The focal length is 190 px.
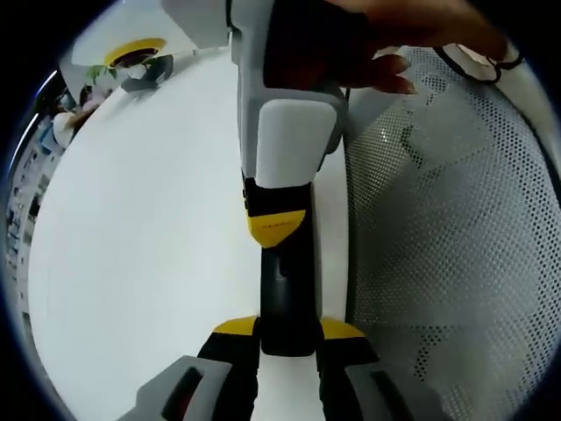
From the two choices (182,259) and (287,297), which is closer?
(287,297)

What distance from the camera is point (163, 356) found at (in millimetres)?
105

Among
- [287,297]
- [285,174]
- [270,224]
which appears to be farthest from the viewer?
[287,297]

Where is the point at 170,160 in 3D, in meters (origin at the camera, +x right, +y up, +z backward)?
(-0.144, 0.078, -0.181)

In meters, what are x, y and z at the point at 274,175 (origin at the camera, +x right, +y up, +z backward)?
(-0.004, 0.015, -0.054)

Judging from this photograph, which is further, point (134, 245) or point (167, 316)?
point (134, 245)

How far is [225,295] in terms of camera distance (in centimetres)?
13.0

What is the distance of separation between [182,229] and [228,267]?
0.192 ft

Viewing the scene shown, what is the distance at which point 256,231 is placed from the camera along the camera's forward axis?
0.088m

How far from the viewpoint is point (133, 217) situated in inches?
6.06

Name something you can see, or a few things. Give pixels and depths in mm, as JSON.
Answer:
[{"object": "remote control", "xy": [287, 289], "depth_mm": 118}]

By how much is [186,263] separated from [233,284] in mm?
47

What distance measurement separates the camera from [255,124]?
0.040 meters

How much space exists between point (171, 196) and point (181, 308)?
11.0 cm

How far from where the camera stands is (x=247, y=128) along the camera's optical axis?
0.041 m

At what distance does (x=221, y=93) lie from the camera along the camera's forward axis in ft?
0.771

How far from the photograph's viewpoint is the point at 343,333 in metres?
0.080

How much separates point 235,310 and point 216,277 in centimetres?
3.0
